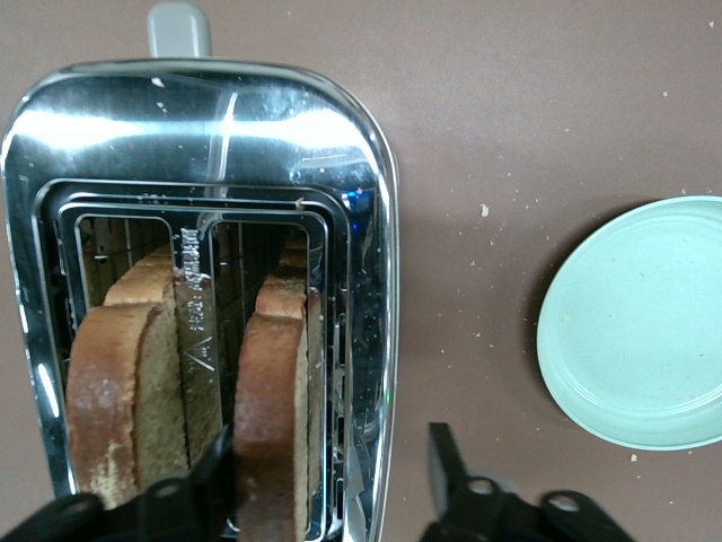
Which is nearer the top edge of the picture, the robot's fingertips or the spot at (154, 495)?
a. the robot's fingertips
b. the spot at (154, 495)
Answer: a. the robot's fingertips
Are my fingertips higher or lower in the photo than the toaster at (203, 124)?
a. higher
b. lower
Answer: b. lower
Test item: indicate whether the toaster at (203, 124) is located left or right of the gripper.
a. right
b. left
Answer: b. left
